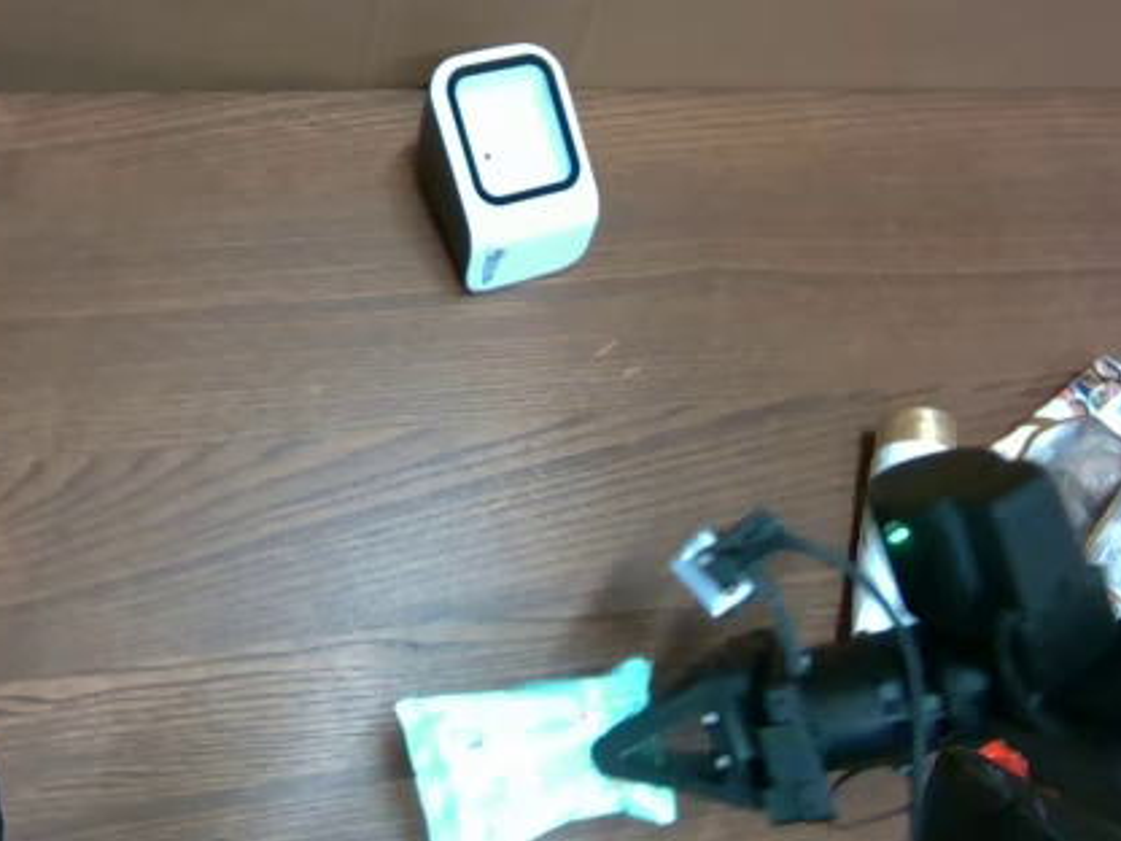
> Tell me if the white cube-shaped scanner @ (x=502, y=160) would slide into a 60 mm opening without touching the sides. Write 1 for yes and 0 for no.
0
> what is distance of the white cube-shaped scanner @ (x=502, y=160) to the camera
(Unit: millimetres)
about 526 mm
